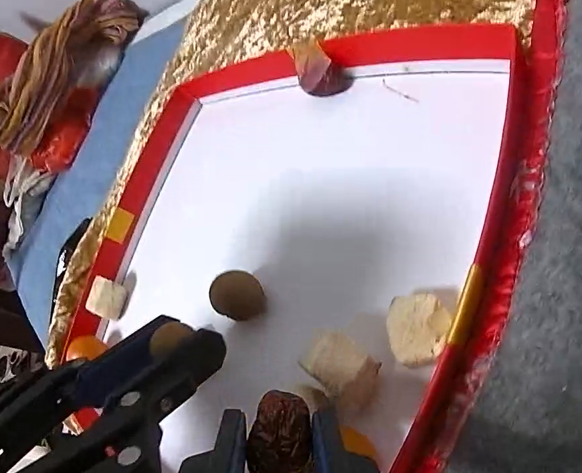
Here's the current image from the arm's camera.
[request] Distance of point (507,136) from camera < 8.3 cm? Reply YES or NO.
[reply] NO.
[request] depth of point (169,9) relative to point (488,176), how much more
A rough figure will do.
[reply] Around 38 cm.
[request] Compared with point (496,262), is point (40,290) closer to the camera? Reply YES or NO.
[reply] NO.
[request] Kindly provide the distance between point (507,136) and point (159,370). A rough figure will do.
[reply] Around 15 cm.
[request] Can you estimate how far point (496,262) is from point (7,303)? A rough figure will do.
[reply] Around 91 cm.
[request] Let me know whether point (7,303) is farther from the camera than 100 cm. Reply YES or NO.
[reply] NO.
